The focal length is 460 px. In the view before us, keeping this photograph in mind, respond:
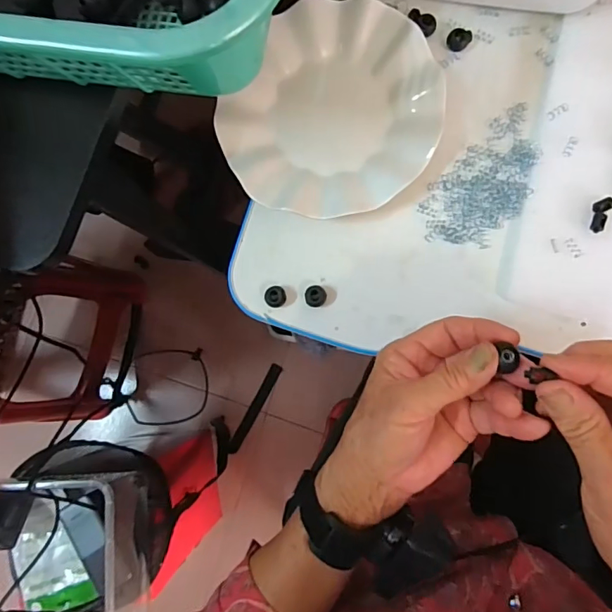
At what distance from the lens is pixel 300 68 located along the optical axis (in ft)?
1.31

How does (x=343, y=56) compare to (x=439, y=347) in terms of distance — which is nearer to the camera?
(x=439, y=347)

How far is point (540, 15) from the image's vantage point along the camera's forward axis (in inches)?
15.07

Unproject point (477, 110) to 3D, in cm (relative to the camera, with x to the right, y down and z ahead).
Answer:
(14.5, -16.5, 38.5)

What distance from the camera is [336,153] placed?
39.4cm

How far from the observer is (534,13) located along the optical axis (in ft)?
1.26

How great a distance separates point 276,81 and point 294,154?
0.07 m

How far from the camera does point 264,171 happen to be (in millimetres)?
391

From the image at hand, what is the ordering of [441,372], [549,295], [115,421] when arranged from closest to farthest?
[441,372] → [549,295] → [115,421]

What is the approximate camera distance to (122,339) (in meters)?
1.08

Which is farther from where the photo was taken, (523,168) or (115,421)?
(115,421)

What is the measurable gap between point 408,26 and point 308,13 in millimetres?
86

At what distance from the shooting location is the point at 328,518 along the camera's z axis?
30.6cm

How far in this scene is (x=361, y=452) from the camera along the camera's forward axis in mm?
286

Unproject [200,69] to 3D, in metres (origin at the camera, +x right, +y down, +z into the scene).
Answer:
(-0.061, -0.139, 0.270)

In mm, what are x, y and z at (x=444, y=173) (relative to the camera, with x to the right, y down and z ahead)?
(115, -111, 382)

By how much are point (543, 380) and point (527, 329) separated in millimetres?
133

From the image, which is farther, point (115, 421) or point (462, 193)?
point (115, 421)

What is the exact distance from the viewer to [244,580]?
0.34m

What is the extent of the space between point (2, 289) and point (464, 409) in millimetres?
670

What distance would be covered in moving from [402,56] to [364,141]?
0.07 m

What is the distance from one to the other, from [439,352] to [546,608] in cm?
22.5

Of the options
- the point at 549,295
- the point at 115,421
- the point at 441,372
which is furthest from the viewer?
the point at 115,421
